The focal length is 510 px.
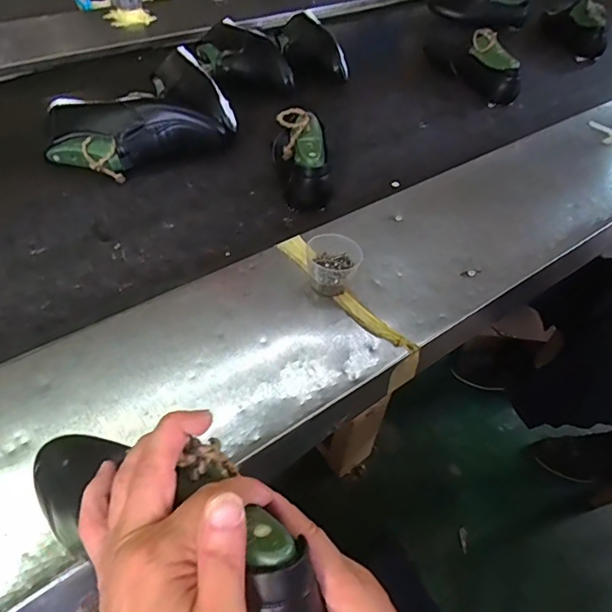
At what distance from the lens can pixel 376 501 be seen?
1139mm

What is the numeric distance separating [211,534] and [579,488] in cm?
120.7

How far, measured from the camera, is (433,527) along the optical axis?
1129mm

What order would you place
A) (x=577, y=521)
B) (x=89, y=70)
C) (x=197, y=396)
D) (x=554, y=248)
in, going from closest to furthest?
(x=197, y=396) < (x=554, y=248) < (x=89, y=70) < (x=577, y=521)

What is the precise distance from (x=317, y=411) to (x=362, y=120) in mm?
644

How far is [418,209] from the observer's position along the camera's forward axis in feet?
2.410

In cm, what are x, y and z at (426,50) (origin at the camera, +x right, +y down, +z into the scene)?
(27.4, -57.9, 115.4)

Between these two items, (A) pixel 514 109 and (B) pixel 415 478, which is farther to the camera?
(B) pixel 415 478

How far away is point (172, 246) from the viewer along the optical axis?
27.43 inches

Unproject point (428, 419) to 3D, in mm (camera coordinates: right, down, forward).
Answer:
(310, 288, 1292)

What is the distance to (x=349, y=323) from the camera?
0.570 meters

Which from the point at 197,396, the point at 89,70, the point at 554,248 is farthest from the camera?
the point at 89,70

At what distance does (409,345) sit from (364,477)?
27.88 inches

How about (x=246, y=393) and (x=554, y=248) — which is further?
(x=554, y=248)

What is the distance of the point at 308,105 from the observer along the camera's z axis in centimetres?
96.3

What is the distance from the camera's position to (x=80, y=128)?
30.26 inches

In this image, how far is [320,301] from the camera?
1.953 feet

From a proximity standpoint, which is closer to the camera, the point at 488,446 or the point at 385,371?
the point at 385,371

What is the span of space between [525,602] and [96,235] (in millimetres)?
1084

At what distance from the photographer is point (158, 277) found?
0.645 meters

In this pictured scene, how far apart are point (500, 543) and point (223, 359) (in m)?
0.937

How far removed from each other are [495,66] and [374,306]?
29.02 inches

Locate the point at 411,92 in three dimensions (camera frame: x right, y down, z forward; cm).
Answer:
(21.1, -42.8, 102.0)
